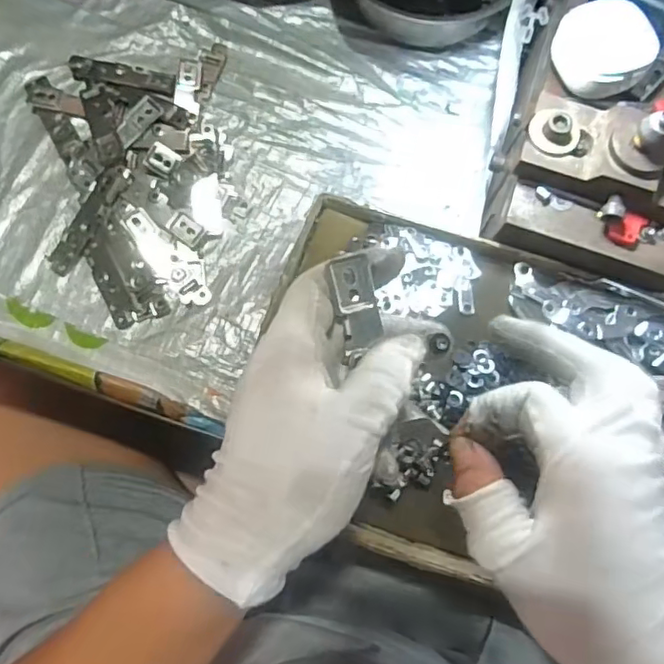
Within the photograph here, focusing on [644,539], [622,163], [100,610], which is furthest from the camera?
[622,163]

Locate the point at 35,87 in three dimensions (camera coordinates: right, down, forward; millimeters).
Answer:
(-240, -198, 471)

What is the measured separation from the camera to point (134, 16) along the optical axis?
0.496 m

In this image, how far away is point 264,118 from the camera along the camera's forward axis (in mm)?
477

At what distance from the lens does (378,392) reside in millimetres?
239

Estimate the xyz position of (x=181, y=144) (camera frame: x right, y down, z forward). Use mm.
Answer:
(-116, -146, 452)

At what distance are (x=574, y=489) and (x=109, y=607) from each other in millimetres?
194

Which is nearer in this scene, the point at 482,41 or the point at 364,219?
the point at 364,219

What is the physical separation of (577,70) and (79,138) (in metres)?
0.366

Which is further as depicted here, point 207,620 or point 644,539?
point 207,620

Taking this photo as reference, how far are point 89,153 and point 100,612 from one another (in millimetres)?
341

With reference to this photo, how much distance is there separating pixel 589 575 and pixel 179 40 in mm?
487

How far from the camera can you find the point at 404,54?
50.1 centimetres

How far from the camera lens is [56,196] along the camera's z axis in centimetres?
45.2

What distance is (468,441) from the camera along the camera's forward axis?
10.24 inches

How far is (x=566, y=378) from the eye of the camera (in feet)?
0.861

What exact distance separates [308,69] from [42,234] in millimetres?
250

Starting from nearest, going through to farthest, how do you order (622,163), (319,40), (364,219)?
(622,163) → (364,219) → (319,40)

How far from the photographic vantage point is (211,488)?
0.241 m

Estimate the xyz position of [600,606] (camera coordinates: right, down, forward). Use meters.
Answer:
(0.095, 0.097, 0.211)

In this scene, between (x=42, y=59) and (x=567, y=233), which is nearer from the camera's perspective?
(x=567, y=233)

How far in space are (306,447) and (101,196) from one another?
1.012 feet

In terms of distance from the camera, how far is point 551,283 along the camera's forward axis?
0.374 m
